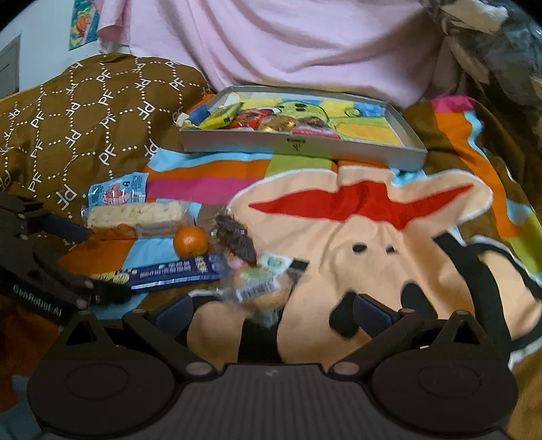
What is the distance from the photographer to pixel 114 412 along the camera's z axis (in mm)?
34

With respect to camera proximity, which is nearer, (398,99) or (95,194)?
(95,194)

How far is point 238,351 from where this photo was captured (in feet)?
0.545

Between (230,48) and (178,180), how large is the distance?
36.1 centimetres

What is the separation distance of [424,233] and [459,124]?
0.238m

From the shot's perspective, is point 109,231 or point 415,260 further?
point 109,231

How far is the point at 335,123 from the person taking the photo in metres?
0.404

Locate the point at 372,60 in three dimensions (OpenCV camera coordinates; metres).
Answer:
(0.221, -0.389, 0.425)

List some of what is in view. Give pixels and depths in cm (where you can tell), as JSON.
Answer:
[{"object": "clear bag", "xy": [251, 268]}, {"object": "grey tray", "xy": [305, 144], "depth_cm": 30.3}, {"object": "pink cloth", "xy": [289, 43], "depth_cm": 41.9}]

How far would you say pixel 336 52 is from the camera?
407 millimetres

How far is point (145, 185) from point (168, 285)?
0.146 m

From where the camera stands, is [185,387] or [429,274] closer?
[185,387]

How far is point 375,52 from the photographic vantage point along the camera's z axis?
0.408 m

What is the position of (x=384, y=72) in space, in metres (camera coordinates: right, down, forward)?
(0.245, -0.358, 0.425)

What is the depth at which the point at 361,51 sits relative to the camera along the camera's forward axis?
0.405m

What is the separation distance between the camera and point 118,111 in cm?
32.1

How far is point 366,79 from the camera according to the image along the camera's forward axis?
426 millimetres

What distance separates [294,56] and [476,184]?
1.396 ft
